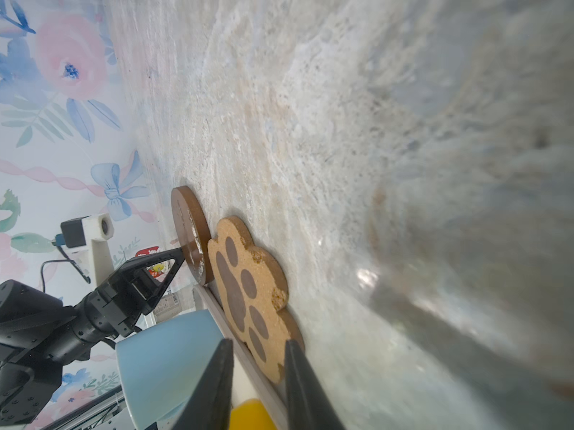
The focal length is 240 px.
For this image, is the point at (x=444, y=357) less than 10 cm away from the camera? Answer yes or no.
yes
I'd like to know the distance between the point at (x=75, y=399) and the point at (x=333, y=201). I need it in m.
1.008 m or so.
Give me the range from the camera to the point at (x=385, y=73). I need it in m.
0.070 m or so.
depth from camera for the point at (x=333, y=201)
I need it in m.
It's roughly 0.097 m from the lens.
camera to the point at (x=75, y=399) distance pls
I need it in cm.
About 65.3 cm from the camera.
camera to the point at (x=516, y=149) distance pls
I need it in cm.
The camera is 5.5 cm from the point at (x=516, y=149).
